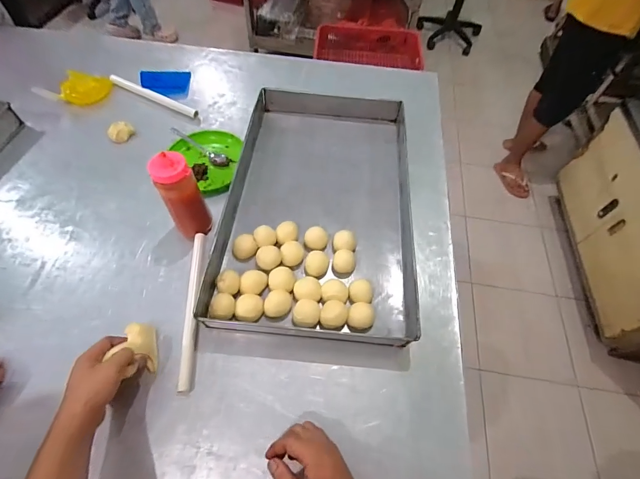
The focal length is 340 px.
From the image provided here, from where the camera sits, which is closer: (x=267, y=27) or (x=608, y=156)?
(x=608, y=156)

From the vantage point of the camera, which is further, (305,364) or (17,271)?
(17,271)

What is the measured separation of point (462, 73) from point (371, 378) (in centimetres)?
249.6

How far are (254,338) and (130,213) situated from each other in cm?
38.6

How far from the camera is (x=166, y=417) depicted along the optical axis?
49.9 centimetres

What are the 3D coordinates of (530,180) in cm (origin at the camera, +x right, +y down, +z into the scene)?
(118.6, -33.5, 189.2)

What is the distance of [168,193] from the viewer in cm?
57.3

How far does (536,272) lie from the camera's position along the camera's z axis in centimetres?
157.5

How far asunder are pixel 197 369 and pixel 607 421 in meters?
1.54

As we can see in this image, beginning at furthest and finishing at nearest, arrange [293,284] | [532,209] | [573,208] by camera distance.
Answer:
1. [532,209]
2. [573,208]
3. [293,284]

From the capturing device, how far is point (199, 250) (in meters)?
0.64

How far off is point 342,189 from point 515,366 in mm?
1174

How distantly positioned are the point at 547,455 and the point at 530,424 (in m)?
0.10

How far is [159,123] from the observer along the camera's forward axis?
823mm

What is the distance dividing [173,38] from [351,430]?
8.443 feet

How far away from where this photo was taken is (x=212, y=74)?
0.95 m

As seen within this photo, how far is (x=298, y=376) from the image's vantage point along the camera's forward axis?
0.55 metres

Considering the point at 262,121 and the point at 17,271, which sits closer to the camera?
the point at 17,271

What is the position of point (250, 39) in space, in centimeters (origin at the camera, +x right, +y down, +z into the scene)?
(-44.8, -129.3, 216.5)

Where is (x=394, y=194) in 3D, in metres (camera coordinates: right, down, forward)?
(0.163, -0.099, 0.735)

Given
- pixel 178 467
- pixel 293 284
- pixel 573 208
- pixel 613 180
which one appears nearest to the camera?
pixel 178 467

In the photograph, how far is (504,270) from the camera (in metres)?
1.59

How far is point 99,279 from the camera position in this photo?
0.62 meters
